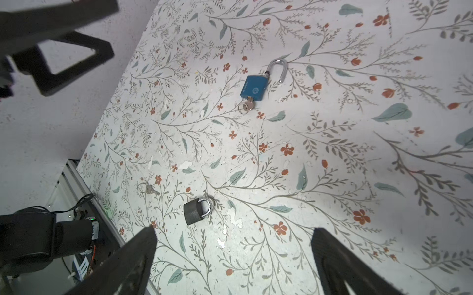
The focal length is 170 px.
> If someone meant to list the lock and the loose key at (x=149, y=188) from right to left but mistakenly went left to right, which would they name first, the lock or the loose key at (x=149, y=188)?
the loose key
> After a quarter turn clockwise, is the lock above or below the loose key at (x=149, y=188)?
below
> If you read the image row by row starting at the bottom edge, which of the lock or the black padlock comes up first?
the black padlock
